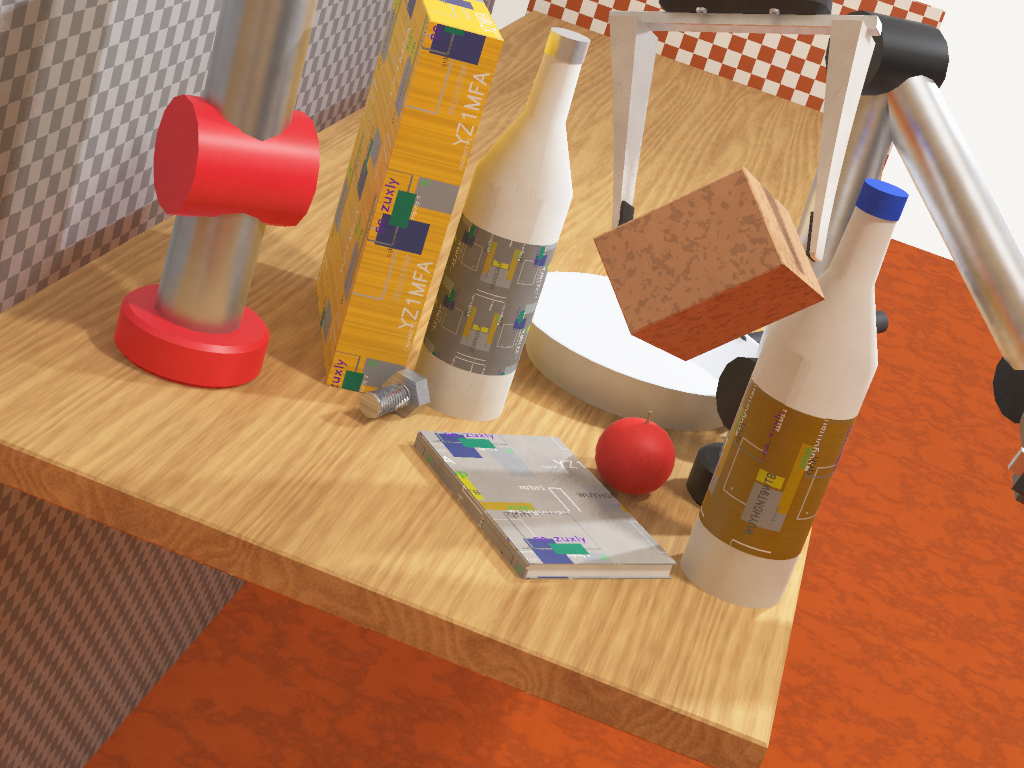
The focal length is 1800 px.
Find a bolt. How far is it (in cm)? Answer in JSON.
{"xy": [397, 396], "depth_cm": 134.0}
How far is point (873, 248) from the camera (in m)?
1.17
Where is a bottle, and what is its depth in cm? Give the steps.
Location: (794, 421)
Opposite edges: (722, 599), (889, 183)
Span in pixels = sqrt((889 - 722)**2 + (599 - 183)**2) = 448 px
Physical span ~ 30.5 cm
Distance from the camera = focal length * physical span / span in pixels = 1800 * 30.5 / 448 = 122.5 cm
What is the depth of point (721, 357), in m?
1.64
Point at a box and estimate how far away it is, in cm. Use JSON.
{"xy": [402, 185], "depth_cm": 131.4}
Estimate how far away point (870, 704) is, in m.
3.01
